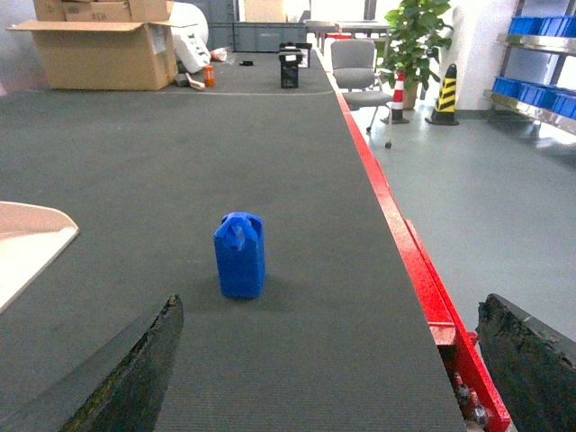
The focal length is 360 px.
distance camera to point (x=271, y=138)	0.952m
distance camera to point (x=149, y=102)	1.295m
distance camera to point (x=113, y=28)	1.276m
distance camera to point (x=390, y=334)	0.369m
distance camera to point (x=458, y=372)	0.351m
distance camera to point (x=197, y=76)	1.801m
